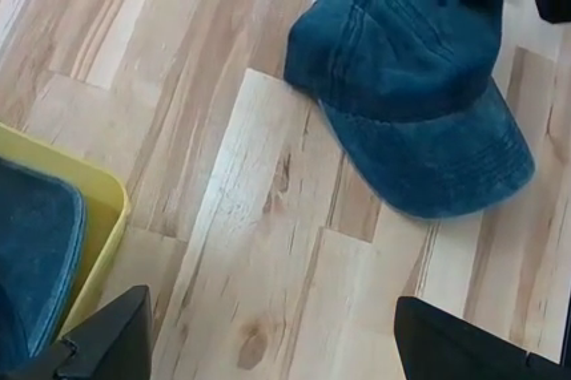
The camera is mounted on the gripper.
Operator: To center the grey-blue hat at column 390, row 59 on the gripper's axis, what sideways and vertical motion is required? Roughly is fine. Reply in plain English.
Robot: Relative to where the gripper currently aims, the grey-blue hat at column 390, row 59 lies 8 cm right and 7 cm up.
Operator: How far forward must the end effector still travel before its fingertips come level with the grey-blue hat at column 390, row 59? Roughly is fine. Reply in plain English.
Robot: Moving straight along its axis, the tool tip reaches the level of the grey-blue hat at column 390, row 59 after 23 cm.
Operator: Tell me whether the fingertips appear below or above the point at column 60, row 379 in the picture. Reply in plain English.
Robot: The fingertips appear above the point at column 60, row 379 in the picture.
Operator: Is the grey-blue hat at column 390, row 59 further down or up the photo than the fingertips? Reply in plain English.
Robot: The grey-blue hat at column 390, row 59 is further up in the photo.
